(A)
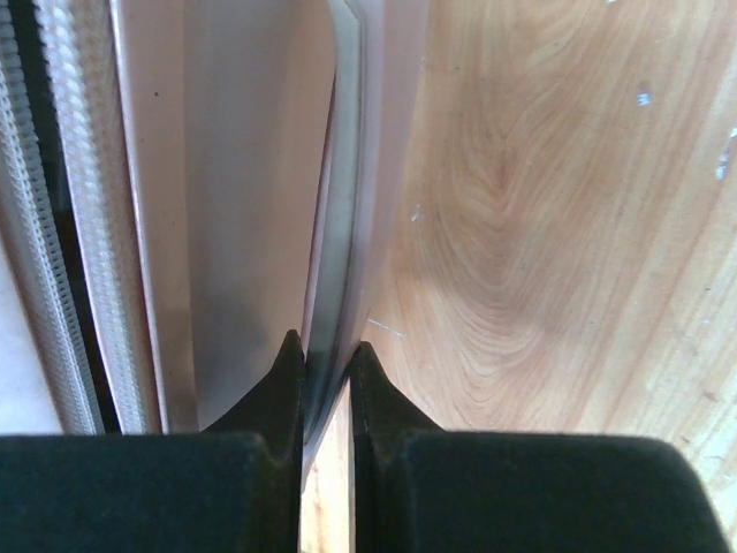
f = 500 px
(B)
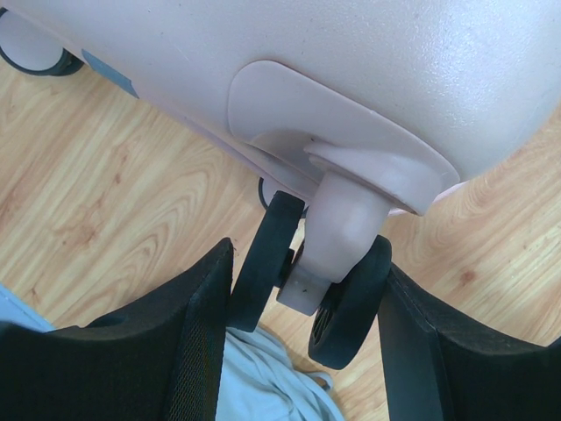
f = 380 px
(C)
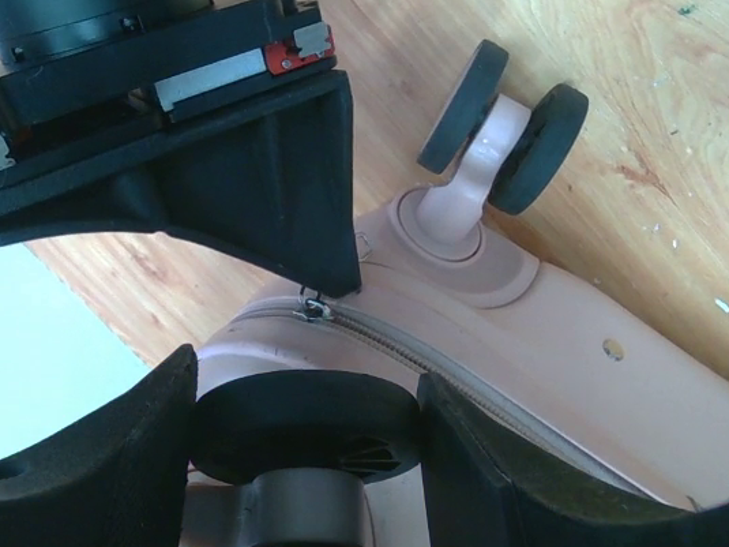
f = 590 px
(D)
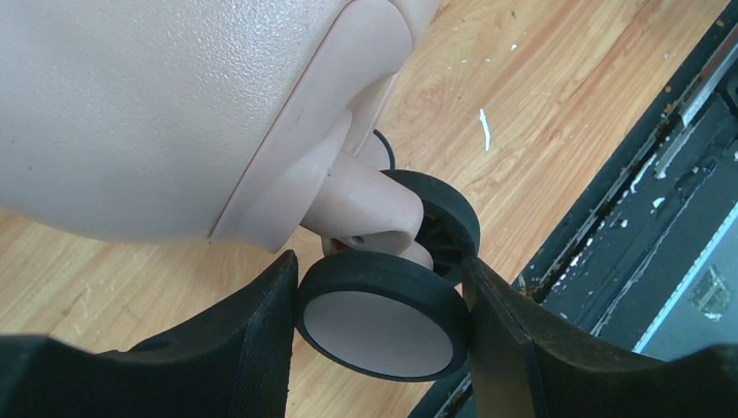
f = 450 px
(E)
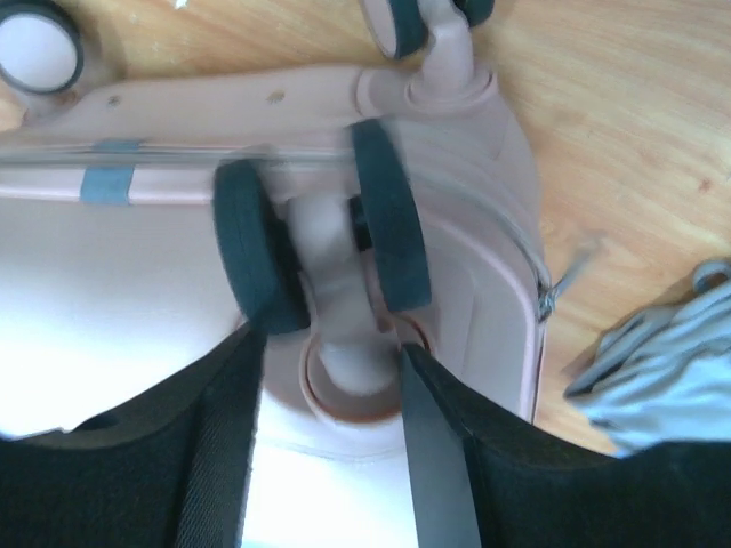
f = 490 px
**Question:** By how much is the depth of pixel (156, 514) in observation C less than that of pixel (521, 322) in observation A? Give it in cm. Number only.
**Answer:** 7.6

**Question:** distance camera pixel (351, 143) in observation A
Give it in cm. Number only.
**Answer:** 10.6

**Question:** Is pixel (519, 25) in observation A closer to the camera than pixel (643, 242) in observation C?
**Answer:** Yes.

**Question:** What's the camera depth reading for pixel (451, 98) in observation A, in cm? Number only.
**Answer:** 15.2

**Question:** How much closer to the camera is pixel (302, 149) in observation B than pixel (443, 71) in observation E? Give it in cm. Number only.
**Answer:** 14.0

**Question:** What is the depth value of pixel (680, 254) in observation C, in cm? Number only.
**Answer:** 27.5

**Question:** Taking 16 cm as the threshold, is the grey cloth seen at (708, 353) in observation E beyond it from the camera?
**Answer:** Yes.

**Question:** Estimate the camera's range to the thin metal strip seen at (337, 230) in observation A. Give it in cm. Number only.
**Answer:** 11.0

